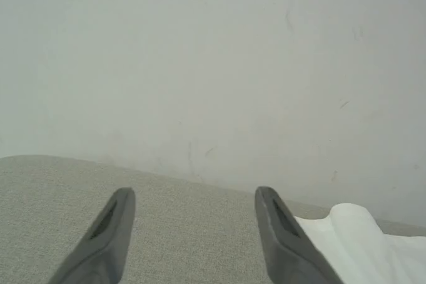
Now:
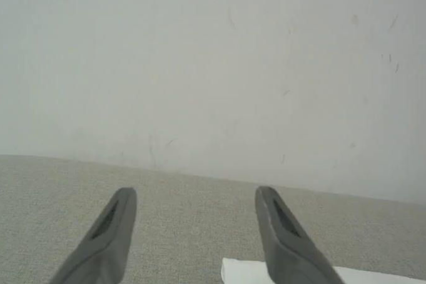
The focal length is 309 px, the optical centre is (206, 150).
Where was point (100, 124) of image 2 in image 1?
[137, 124]
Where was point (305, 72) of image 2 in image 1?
[367, 83]
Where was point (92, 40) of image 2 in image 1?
[135, 36]
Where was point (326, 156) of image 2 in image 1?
[381, 177]
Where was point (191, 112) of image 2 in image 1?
[233, 119]
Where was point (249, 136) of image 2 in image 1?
[295, 148]
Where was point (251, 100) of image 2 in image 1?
[301, 109]
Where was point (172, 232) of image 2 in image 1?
[210, 261]
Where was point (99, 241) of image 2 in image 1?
on the gripper
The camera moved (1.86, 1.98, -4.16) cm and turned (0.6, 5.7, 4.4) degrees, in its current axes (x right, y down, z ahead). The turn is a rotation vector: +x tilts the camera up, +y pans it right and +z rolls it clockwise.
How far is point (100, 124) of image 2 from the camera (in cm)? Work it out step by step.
Match in image 1: (137, 124)
Lens distortion: small
With the camera's turn undone = (137, 124) rotated by (-0.6, -5.7, -4.4) degrees = (102, 133)
Disparity in y = 133 − 124 = 9 px, too small to triangulate
Estimated depth ≈ 59.8 cm
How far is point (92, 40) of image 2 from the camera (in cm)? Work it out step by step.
Match in image 1: (135, 36)
Lens distortion: small
With the camera's turn undone = (135, 36) rotated by (-0.6, -5.7, -4.4) degrees = (93, 43)
Disparity in y = 43 − 40 = 3 px, too small to triangulate
Estimated depth ≈ 52.9 cm
